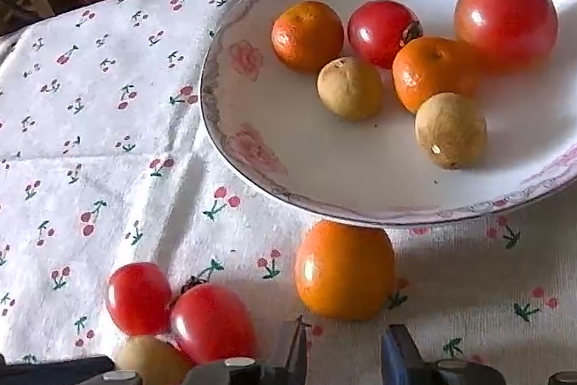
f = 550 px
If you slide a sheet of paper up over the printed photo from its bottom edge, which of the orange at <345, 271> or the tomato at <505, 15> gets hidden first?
The orange
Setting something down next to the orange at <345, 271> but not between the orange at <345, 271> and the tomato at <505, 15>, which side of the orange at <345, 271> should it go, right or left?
Left
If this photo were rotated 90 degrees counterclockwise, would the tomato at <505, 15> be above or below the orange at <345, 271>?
Above
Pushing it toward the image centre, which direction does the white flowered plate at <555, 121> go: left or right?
Left
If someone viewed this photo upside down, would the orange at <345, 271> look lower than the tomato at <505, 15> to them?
No
